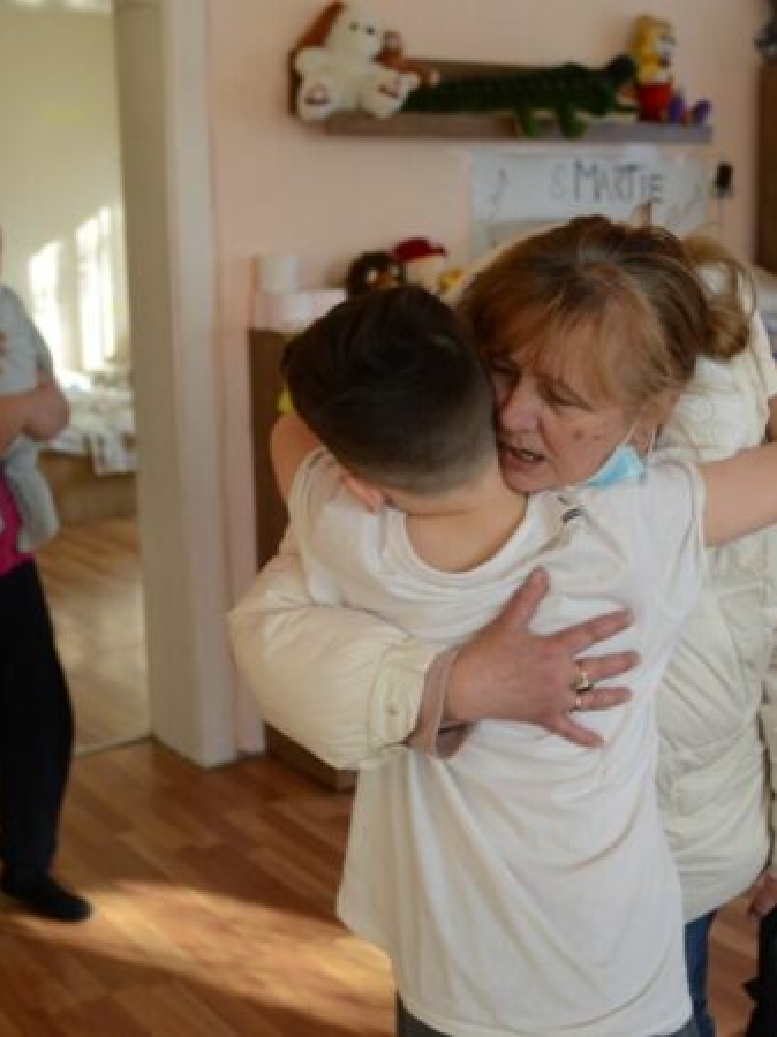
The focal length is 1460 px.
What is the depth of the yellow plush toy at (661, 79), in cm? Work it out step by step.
Opposite edges: (641, 15), (696, 127)
Real span ≈ 34.9 cm
Span in pixels = √((696 − 641)² + (127 − 15)²) = 125 px
Distance = focal length × real span / span in pixels = 1460 × 34.9 / 125 = 407.6 cm
